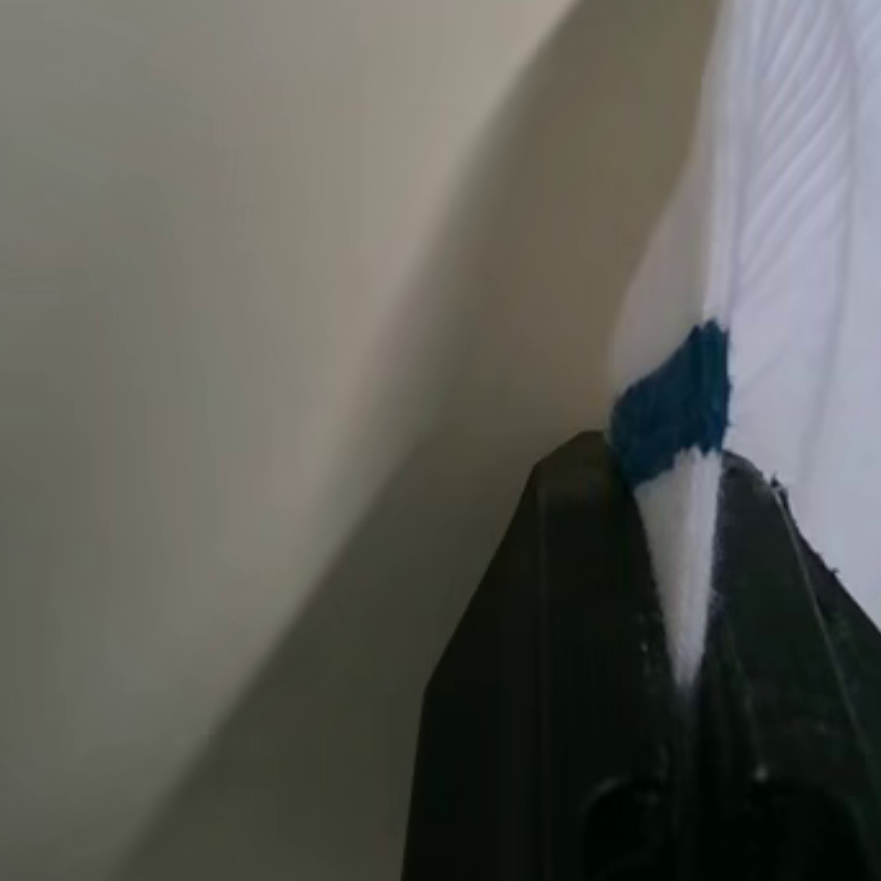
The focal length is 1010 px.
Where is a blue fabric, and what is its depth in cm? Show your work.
Pixel: (676, 409)
Endpoints: (620, 466), (725, 370)
Apparent span = √((725 − 620)² + (466 − 370)²) = 142 px
Real span ≈ 1.1 cm
Distance = focal length × real span / apparent span = 1010 × 1.1 / 142 = 7.8 cm
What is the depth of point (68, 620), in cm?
7.5
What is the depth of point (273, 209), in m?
0.088
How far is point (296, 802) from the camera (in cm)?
8.0
